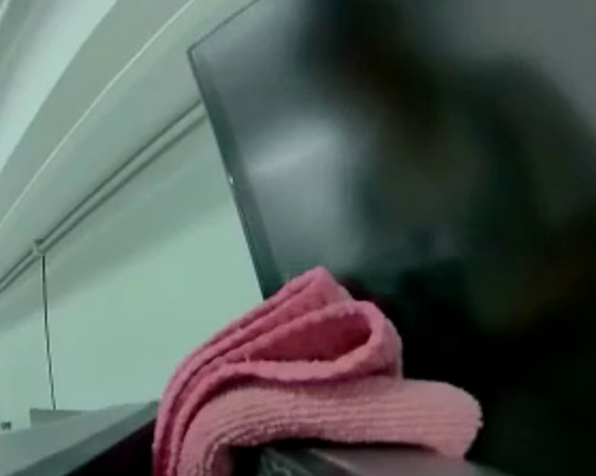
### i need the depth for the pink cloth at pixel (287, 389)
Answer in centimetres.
7.5

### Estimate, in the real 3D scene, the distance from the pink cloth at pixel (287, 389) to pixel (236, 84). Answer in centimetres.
11.7

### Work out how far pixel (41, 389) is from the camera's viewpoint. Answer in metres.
1.153

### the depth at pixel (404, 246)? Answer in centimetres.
12.1

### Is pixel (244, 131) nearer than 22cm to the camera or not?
yes

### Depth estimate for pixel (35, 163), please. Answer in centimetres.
105.3

